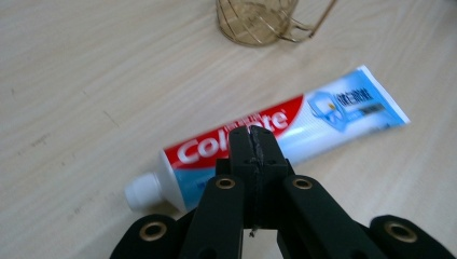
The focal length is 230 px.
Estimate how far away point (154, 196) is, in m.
0.135
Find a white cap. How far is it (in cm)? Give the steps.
Position in the image: (143, 195)
Endpoints: (127, 197), (159, 186)
Apparent size = sqrt((159 - 127)^2 + (197 - 186)^2) = 34 px
Actual size: about 2.0 cm
Distance from the camera = focal length * actual size / apparent size = 230 * 2.0 / 34 = 13.5 cm
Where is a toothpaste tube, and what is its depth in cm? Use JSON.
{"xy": [349, 109], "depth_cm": 16.1}
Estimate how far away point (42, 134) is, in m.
0.161
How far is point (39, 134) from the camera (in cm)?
16.1
